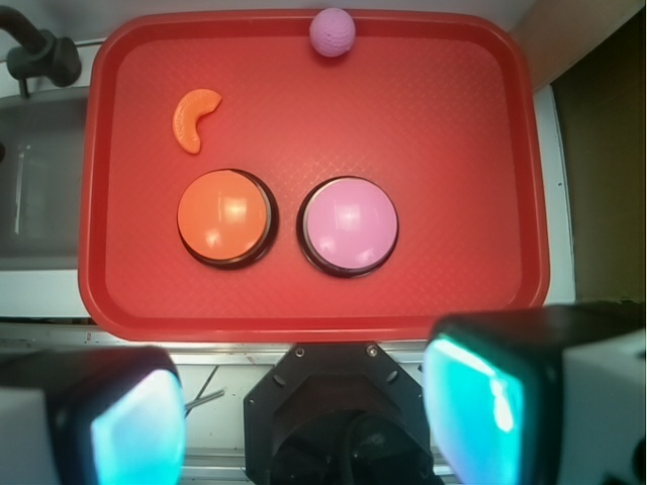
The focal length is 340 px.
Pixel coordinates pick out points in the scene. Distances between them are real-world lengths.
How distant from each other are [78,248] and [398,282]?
0.284 metres

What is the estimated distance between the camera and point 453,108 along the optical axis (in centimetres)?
31.1

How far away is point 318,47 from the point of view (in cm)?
29.9

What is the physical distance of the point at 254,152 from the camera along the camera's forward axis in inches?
11.93

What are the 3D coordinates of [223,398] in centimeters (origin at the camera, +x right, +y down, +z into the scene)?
(-7.3, 13.2, 28.7)

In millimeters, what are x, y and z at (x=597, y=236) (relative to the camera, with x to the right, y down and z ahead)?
(260, -9, 277)

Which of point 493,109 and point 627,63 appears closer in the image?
point 627,63

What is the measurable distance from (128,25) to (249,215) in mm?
231

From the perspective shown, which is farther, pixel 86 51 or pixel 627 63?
pixel 86 51

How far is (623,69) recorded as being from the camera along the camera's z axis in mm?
236

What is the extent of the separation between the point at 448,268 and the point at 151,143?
0.295 m

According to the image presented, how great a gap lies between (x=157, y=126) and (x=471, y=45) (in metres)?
0.316

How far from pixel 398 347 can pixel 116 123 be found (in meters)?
0.331

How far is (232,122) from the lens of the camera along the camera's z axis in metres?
0.305

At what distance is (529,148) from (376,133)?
142mm

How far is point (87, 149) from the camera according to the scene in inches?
11.52

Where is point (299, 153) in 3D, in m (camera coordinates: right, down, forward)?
(-0.007, -0.086, 0.304)

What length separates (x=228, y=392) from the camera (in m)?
0.287

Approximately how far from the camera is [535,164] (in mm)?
293

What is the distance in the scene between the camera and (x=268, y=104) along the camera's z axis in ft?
1.008
